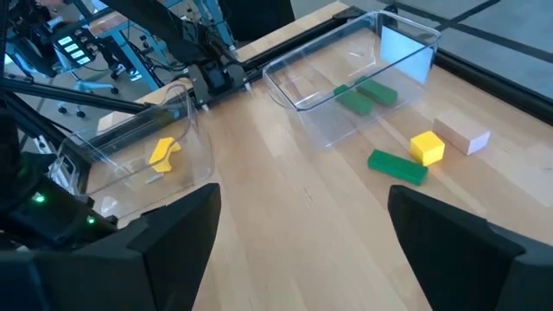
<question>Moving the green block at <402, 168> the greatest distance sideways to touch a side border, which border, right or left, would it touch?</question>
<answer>left</answer>
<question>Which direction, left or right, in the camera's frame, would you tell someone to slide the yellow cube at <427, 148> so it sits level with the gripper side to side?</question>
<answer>left</answer>
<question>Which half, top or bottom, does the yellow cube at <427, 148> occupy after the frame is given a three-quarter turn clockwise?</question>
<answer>top</answer>
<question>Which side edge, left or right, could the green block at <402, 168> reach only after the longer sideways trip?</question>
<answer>left</answer>
